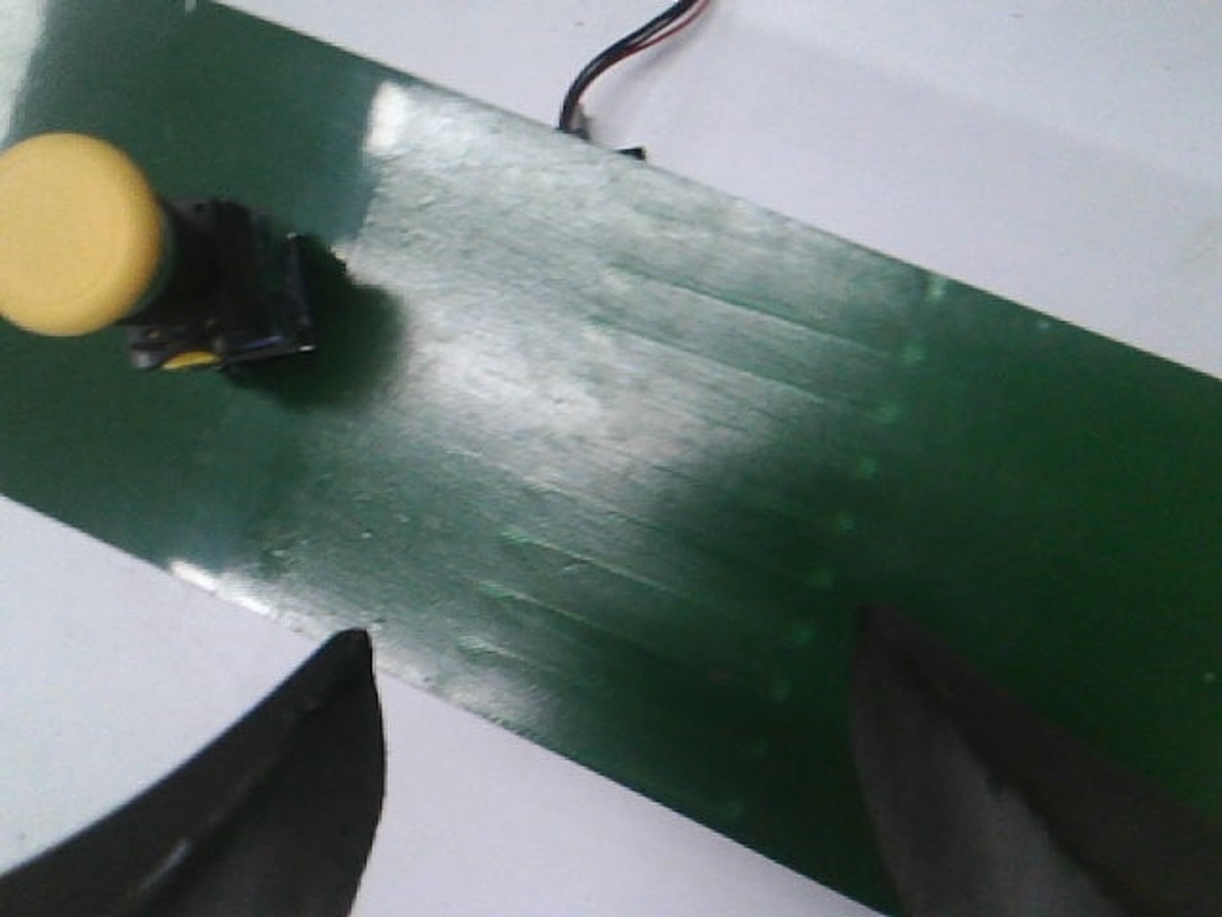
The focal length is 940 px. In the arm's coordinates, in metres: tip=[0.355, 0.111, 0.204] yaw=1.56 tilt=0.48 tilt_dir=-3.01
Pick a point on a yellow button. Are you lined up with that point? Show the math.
Yellow button: pixel (79, 205)
Where the gripper would land: (660, 622)
Gap right in the picture ≈ -0.103 m
Gap up in the picture ≈ 0.083 m
Picture right, in the arm's axes = (cos(yaw), sin(yaw)) = (cos(1.56), sin(1.56)) = (0.011, 1.000)
Picture up, in the arm's axes = (-sin(yaw), cos(yaw)) = (-1.000, 0.011)
Move = gap right × picture right + gap up × picture up = -0.103 × (0.011, 1.000) + 0.083 × (-1.000, 0.011) = (-0.084, -0.102) m
New position = tip + move = (0.355, 0.111) + (-0.084, -0.102) = (0.271, 0.009) m
Distance to move = √((-0.084)² + (-0.102)²) = 0.132 m
Lined up (within 0.02 m)? 0.132 ≥ 0.02, so no
